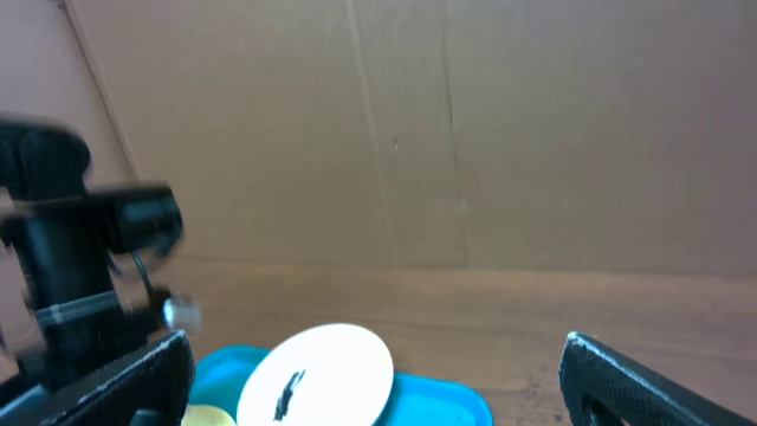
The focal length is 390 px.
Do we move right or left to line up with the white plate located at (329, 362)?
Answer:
Left, that's it.
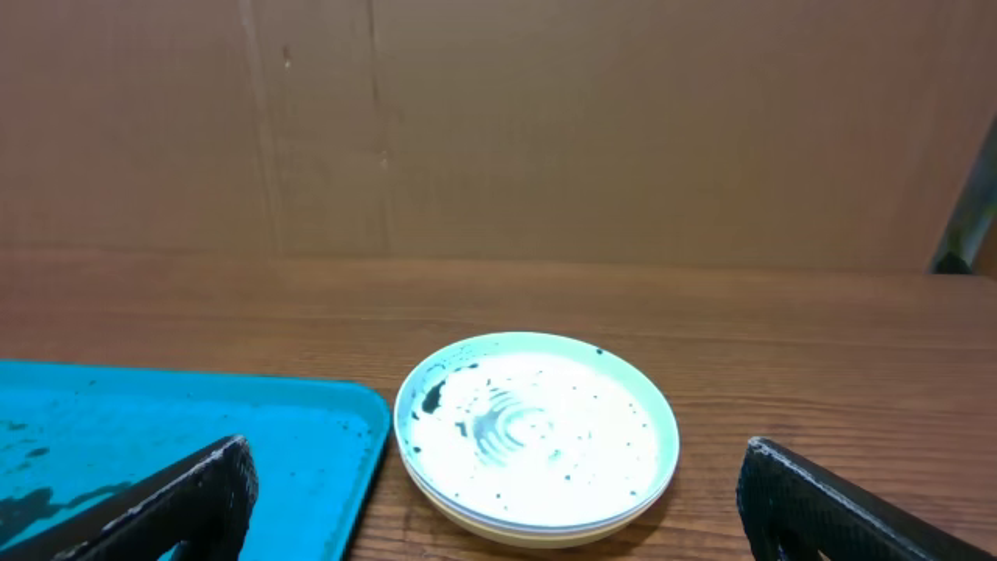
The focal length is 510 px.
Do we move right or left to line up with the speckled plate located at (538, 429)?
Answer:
Right, that's it.
